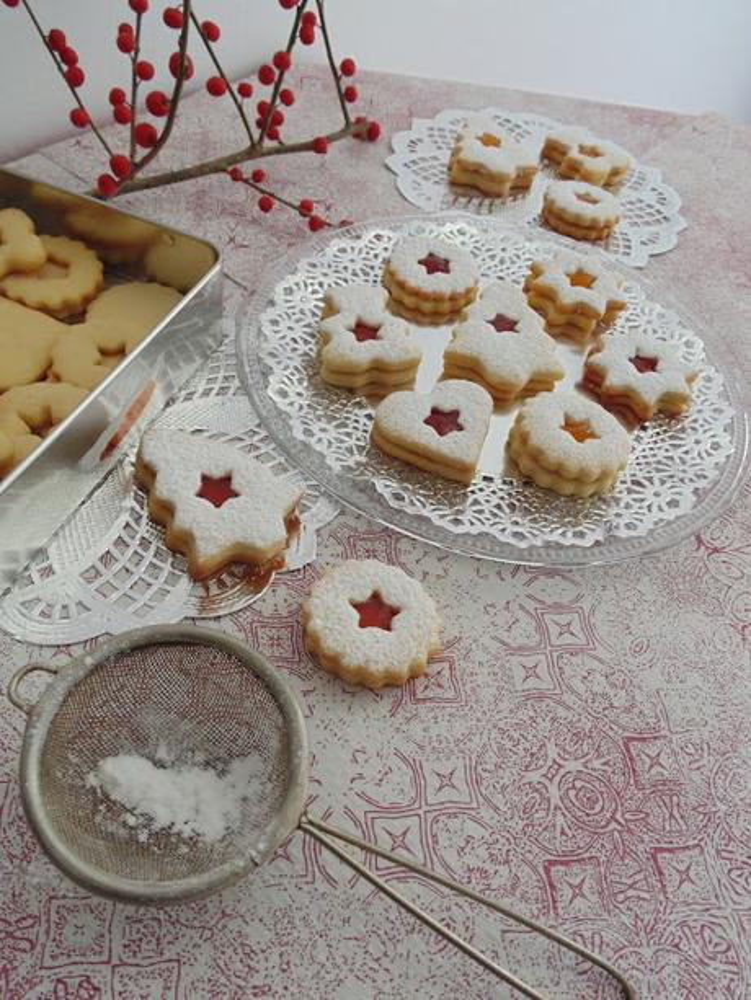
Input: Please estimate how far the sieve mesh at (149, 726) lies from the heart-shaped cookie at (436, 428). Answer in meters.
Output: Roughly 0.175 m.
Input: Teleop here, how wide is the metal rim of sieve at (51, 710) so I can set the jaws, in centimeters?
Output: Roughly 8.4 cm.
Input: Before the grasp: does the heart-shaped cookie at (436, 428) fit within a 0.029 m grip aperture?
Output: No.
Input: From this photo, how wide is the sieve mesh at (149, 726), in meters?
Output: Roughly 0.078 m.
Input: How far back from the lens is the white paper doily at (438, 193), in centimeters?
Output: Roughly 73.7 cm.
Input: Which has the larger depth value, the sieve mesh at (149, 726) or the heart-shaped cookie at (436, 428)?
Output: The heart-shaped cookie.
